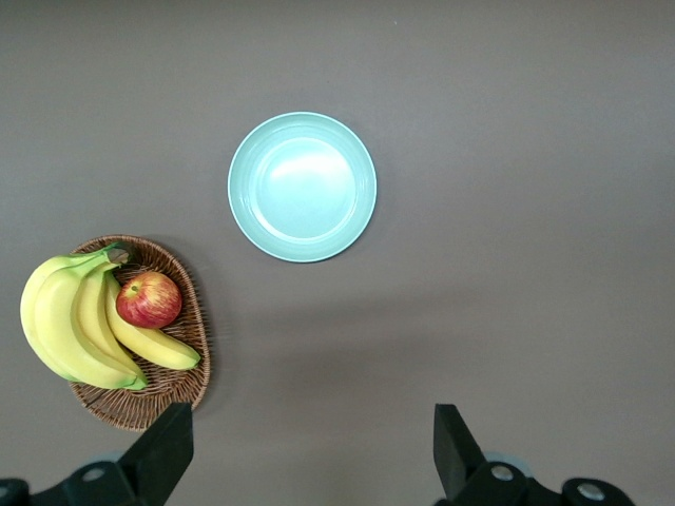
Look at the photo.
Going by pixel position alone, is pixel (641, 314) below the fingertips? No
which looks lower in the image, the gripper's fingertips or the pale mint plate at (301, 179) The gripper's fingertips
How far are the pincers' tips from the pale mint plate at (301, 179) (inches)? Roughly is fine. Approximately 17 in
